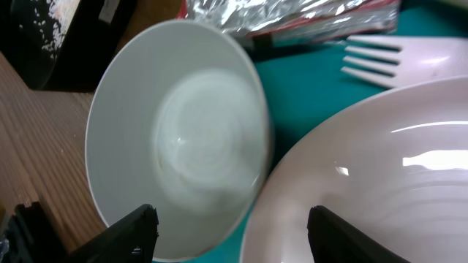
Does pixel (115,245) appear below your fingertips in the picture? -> Yes.
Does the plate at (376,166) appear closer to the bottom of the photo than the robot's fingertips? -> No.
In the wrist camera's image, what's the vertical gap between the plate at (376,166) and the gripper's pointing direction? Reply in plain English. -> Should be 0.9cm up.
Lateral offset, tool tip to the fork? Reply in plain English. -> Something like 8.8cm to the right.
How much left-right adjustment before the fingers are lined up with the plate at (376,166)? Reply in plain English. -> Close to 6.9cm to the right.
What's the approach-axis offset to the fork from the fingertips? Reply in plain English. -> About 3.9cm, forward only.
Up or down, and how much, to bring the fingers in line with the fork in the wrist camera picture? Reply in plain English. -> Shift 5.7cm up to line up.
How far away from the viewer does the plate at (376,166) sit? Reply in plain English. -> Approximately 11.2cm.
